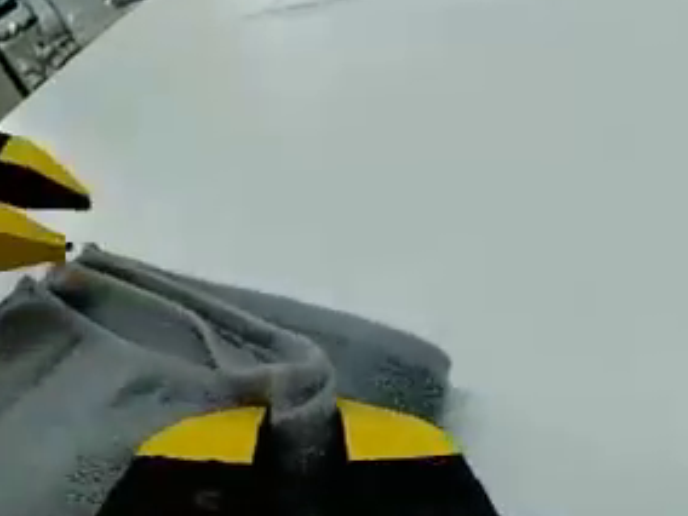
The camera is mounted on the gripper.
Point (664,98) and point (650,512): which one is nearer to the camera? point (650,512)
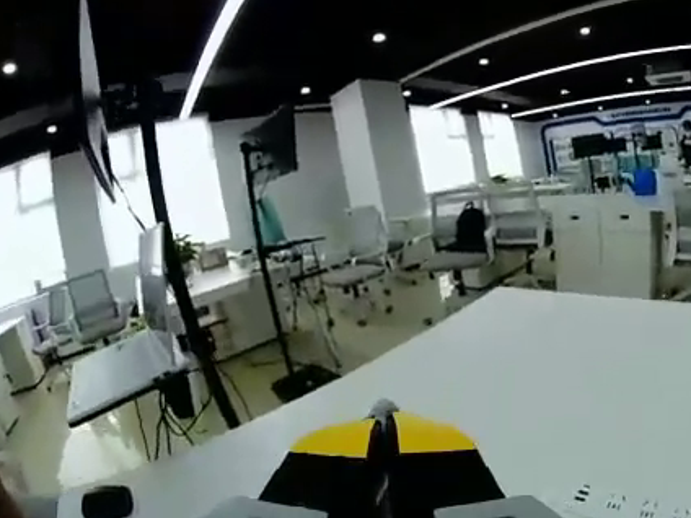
Point (98,204) and point (527,487): which one is nearer to the camera? point (527,487)
